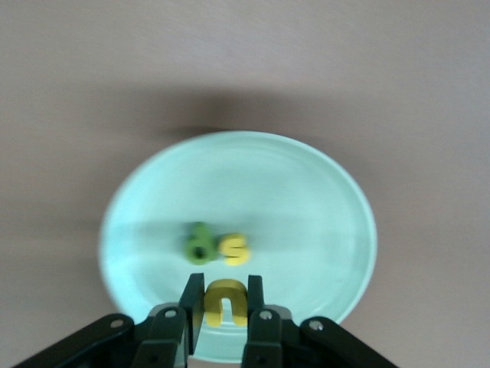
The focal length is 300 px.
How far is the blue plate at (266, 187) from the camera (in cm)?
21.3
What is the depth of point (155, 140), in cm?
20.9
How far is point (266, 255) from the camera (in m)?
0.238
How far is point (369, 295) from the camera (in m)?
0.264
